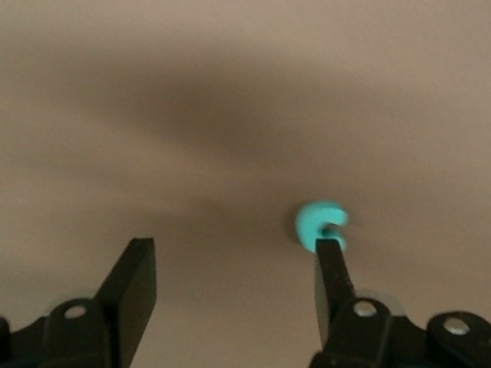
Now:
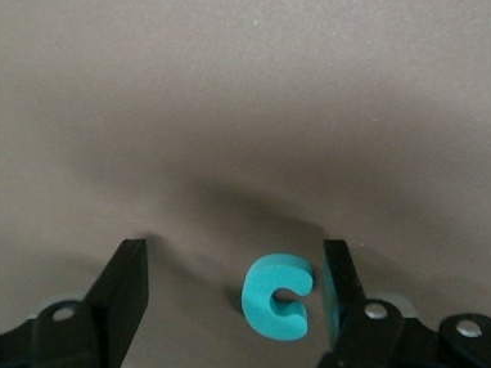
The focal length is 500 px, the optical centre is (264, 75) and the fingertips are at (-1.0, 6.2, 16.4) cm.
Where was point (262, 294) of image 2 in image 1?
[312, 228]
